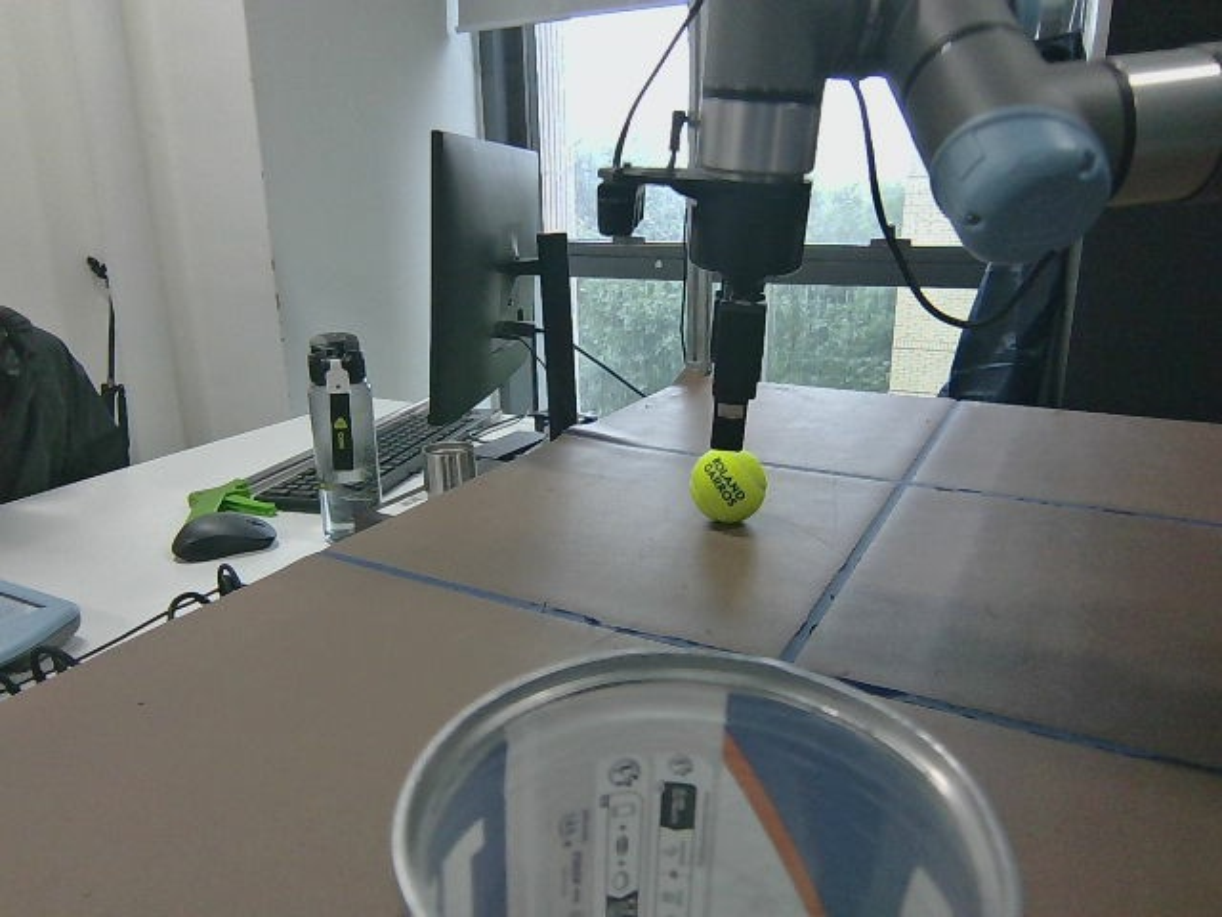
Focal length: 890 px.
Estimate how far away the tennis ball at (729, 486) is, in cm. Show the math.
Physical span ≈ 6.6 cm
Opposite edges: (690, 486), (766, 486)
Span in pixels = 766 - 690 = 76 px
Distance = focal length × physical span / span in pixels = 890 × 6.6 / 76 = 77.3 cm
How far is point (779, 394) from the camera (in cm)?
128.8
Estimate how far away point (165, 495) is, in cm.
118.0
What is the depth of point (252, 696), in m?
0.528
